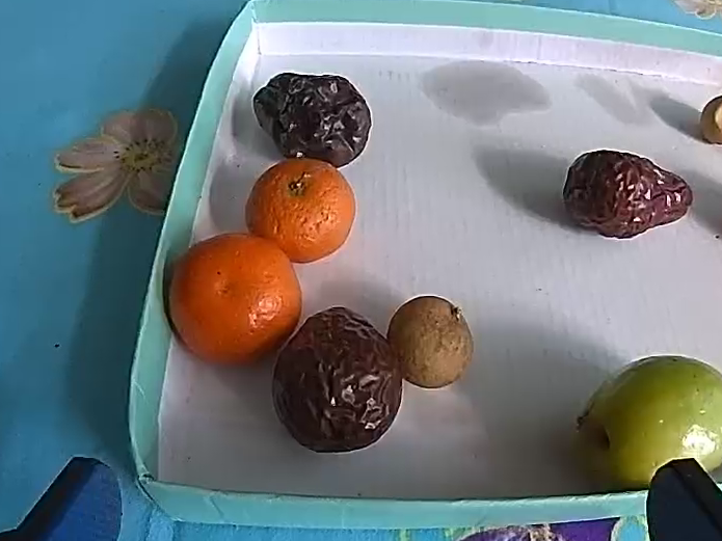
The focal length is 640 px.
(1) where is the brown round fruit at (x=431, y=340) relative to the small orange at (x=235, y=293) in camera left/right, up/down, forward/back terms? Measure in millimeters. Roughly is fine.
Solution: right by 55 mm / down by 13 mm / forward by 3 mm
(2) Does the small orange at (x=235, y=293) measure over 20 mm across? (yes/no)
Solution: yes
